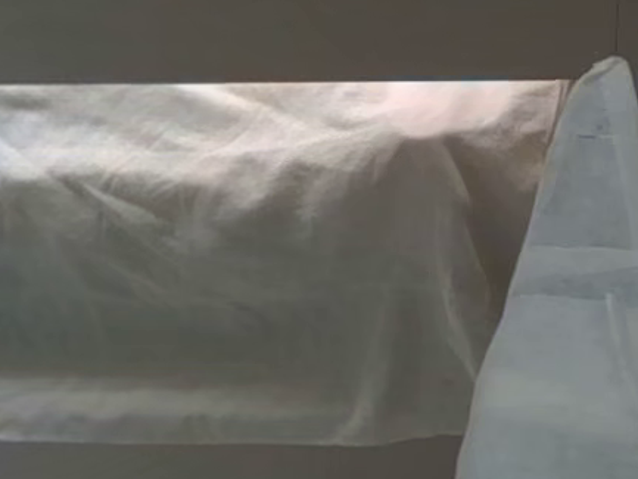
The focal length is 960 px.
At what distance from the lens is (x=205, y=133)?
2.832 ft

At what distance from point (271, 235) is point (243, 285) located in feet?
0.187

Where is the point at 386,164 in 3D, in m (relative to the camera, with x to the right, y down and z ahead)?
(0.055, -0.061, 0.787)

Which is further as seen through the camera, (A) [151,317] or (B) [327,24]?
(A) [151,317]

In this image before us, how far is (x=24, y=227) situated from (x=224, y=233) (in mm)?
176

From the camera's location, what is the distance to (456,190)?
2.564 ft

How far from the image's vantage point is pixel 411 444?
895 mm

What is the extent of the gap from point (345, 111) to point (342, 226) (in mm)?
97

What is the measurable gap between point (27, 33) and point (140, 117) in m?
0.313

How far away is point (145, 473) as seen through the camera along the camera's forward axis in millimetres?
996

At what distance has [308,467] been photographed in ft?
3.126

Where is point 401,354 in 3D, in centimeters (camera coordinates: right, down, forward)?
(7.3, 9.9, 85.0)

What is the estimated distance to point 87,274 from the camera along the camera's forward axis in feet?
2.966

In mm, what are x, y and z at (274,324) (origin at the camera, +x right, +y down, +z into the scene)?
(-34, 73, 880)

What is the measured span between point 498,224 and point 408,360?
0.473ft

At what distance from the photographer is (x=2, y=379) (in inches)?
38.08

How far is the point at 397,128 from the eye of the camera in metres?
0.782

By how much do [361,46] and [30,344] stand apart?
0.538 metres

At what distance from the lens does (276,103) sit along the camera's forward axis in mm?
857
